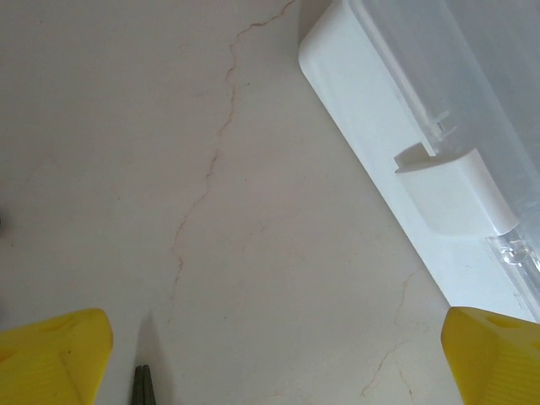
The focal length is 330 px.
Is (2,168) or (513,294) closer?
(2,168)

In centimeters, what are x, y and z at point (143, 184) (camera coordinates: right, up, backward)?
(-6.8, 1.0, -17.9)

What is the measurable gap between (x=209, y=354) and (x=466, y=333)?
0.139 meters

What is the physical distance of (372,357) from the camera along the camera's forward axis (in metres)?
0.224

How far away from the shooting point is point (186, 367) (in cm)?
17.7

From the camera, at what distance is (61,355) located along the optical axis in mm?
74

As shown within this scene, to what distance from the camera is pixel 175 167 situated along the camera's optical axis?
187 millimetres

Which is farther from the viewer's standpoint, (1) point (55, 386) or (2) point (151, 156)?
(2) point (151, 156)

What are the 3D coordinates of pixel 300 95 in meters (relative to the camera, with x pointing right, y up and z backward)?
(0.020, 0.071, -0.223)

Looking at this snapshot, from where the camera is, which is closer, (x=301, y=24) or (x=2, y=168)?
(x=2, y=168)

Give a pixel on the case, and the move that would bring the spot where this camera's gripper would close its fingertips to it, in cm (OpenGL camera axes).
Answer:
(396, 143), offset (7.3, 6.9, -10.1)

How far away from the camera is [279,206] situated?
20.9 cm

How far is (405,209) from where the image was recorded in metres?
0.227

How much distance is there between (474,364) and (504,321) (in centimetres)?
1.3

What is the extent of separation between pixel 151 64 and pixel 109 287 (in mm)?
124

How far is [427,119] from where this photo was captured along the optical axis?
0.171 metres

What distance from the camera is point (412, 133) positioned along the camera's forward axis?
0.593 feet

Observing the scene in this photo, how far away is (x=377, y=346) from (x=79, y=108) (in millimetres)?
234
